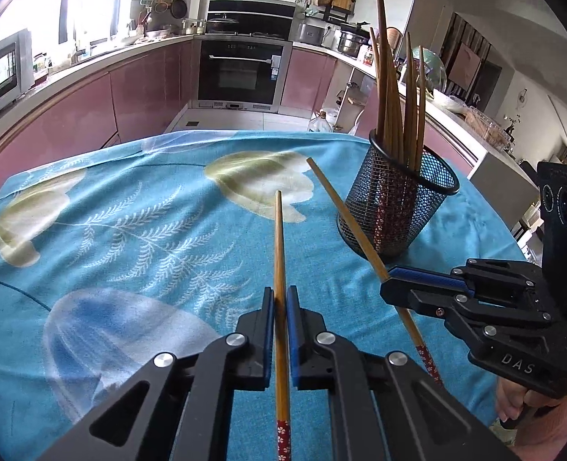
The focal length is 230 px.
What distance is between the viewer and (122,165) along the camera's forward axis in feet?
0.733

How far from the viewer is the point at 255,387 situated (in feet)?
0.220

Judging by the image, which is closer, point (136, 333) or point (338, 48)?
point (136, 333)

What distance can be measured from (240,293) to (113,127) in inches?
41.98

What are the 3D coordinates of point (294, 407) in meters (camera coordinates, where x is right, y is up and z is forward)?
(0.008, -0.112, 0.117)

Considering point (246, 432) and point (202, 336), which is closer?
point (246, 432)

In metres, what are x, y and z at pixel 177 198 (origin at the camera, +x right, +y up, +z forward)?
(-0.102, 0.031, 0.207)

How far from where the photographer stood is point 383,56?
0.437 ft

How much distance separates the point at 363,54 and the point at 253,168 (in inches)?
71.02

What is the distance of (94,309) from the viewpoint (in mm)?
124

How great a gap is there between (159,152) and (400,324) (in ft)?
1.025

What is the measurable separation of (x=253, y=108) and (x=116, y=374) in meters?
2.444

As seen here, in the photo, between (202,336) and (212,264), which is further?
(212,264)

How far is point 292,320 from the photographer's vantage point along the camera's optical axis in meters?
0.093

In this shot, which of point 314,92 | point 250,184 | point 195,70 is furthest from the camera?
point 314,92

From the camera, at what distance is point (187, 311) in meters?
0.146

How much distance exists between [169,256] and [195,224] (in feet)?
0.127

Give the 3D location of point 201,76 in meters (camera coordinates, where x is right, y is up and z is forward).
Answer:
(-0.771, 1.475, 1.790)

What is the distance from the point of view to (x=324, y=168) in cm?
29.3

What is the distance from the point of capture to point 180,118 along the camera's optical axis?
1834mm

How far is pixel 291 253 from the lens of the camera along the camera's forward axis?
19.7cm

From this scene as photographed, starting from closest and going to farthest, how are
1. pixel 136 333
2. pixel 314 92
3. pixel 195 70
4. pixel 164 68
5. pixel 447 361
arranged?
pixel 136 333
pixel 447 361
pixel 164 68
pixel 195 70
pixel 314 92

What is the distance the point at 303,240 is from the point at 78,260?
0.205 meters
